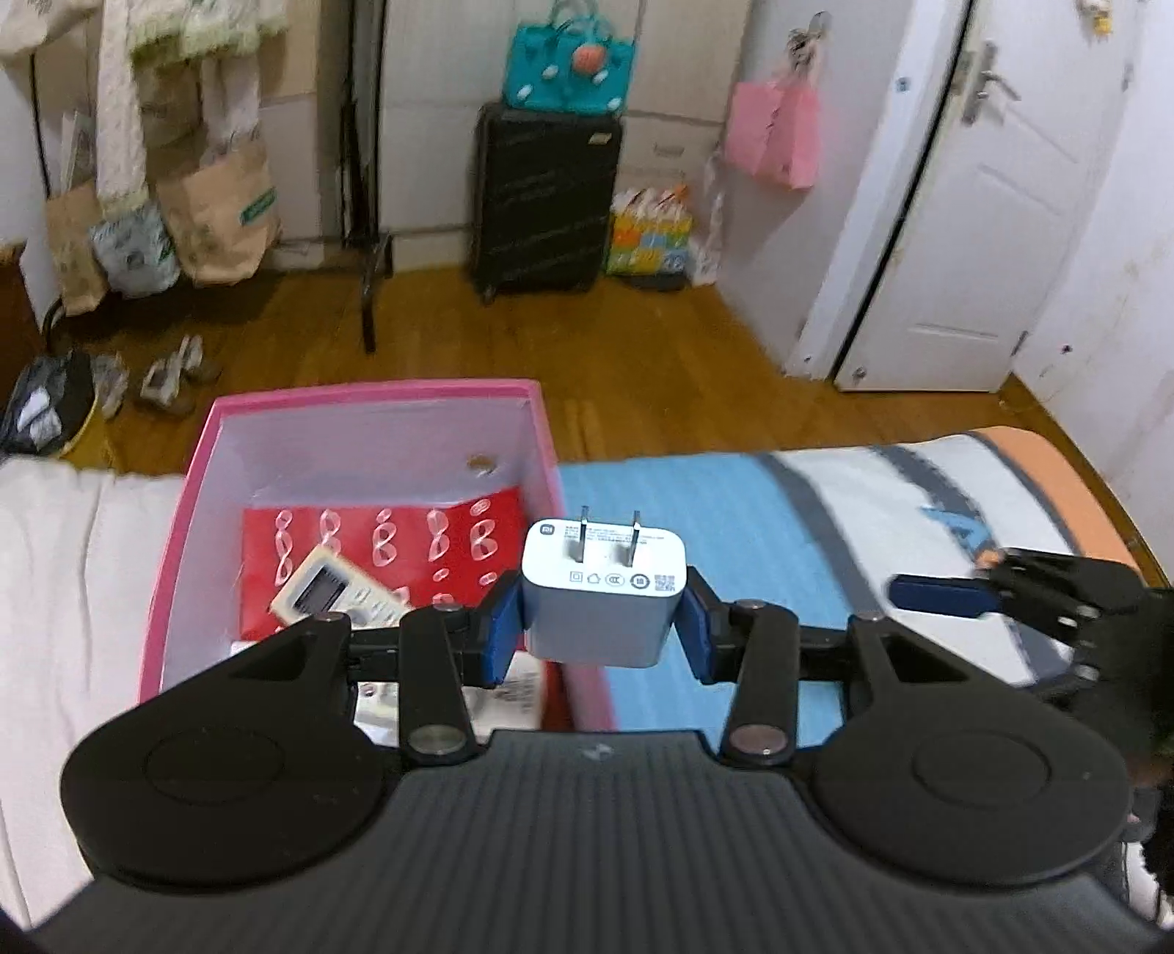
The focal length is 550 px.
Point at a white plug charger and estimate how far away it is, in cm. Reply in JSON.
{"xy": [601, 597], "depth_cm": 13.2}
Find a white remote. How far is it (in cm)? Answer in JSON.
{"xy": [333, 591], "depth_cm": 29.9}
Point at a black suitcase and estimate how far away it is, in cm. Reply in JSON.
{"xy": [543, 199], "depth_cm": 129.0}
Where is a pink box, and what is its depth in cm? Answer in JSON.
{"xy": [183, 529], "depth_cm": 22.9}
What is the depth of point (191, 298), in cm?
126.6
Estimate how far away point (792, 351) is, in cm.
139.2
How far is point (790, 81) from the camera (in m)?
1.15
